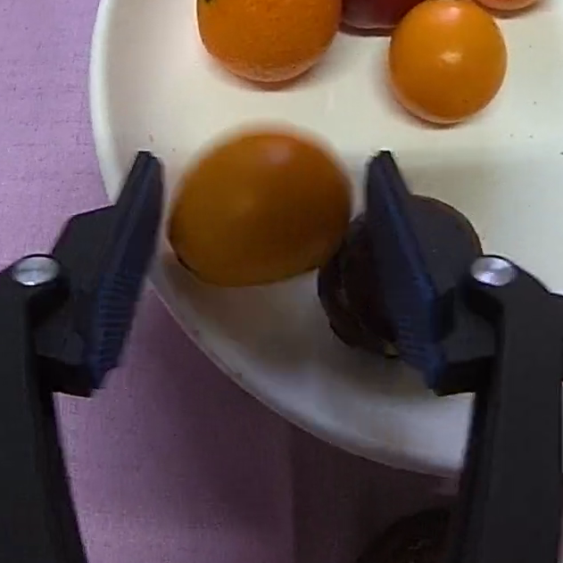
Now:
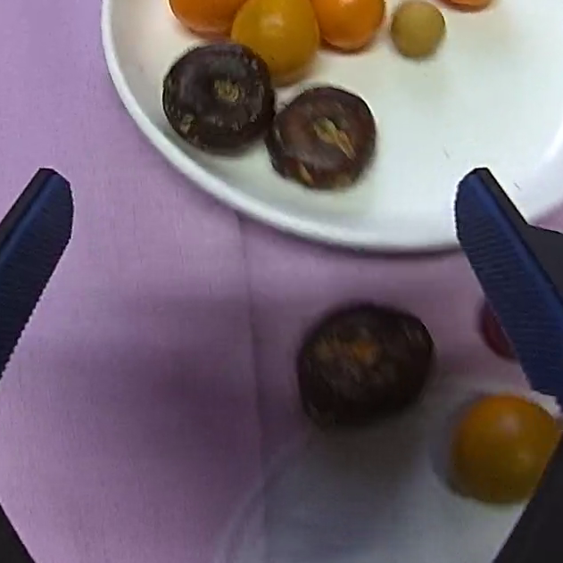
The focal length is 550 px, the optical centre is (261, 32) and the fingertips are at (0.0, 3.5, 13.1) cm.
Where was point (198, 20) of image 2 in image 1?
[241, 65]
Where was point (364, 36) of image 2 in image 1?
[473, 107]
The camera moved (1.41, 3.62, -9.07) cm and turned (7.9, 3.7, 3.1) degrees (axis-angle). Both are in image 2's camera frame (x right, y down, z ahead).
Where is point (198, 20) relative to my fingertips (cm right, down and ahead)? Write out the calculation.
Same point in image 1: (241, 65)
Lens distortion: small
Corrected for the turn = (241, 65) rotated by (-7.9, -3.7, -3.1) degrees = (209, 145)
Parallax in y = 145 - 20 = 125 px
Pixels from centre = 145 - 32 = 113 px
Depth = (focal length * move down - pixels from centre * move ahead) / parallax = (550 * 3.62 - 113 * (-9.07)) / 125 = (1991 - (-1024.91)) / 125 = 3015.91 / 125 = 24.1 cm
Right of the camera = (x - centre x) * depth / focal length = (198 - 261) * 24.1 / 550 = -2.8 cm
Down from the camera = (y - centre y) * depth / focal length = (20 - 32) * 24.1 / 550 = -0.5 cm
From the fingertips = (right, down, depth) - fingertips = (-2.8, -0.5, 24.1) - (0.0, 3.5, 13.1) = (-2.8, -4.0, 11.0) cm
Between the fingers? no
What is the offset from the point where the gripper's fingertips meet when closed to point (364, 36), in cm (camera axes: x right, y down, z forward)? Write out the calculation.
Same point in image 1: (473, 107)
Lens distortion: significant, but it mostly cancels in the depth
Corrected for the turn = (473, 107) rotated by (-7.9, -3.7, -3.1) degrees = (444, 173)
Parallax in y = 173 - 36 = 137 px
Pixels from centre = 173 - 32 = 141 px
Depth = (focal length * move down - pixels from centre * move ahead) / parallax = (550 * 3.62 - 141 * (-9.07)) / 137 = (1991 - (-1278.87)) / 137 = 3269.87 / 137 = 23.9 cm
Right of the camera = (x - centre x) * depth / focal length = (364 - 261) * 23.9 / 550 = 4.5 cm
Down from the camera = (y - centre y) * depth / focal length = (36 - 32) * 23.9 / 550 = 0.2 cm
From the fingertips = (right, down, depth) - fingertips = (4.5, 0.2, 23.9) - (0.0, 3.5, 13.1) = (4.5, -3.3, 10.8) cm
Between the fingers? no
